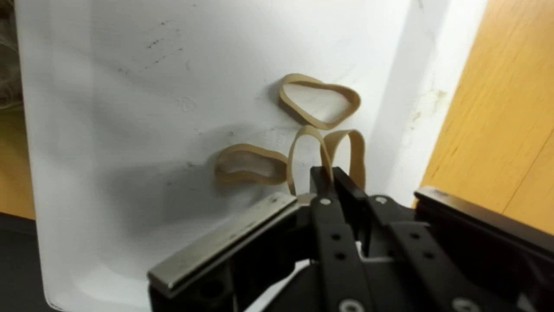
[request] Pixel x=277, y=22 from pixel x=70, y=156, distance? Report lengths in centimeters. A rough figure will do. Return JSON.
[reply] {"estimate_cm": 17}
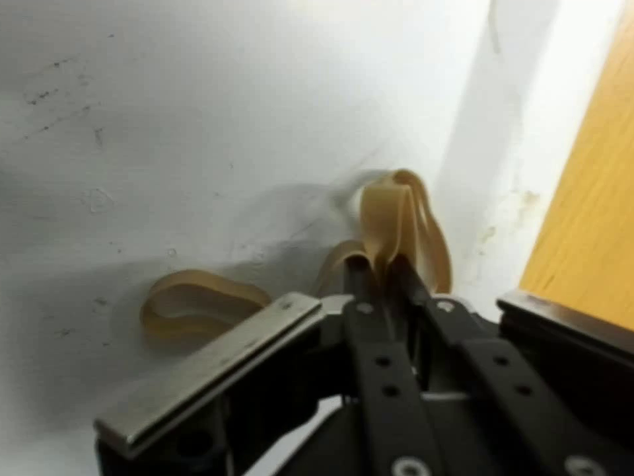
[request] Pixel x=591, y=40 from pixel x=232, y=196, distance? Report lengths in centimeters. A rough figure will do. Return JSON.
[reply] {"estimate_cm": 14}
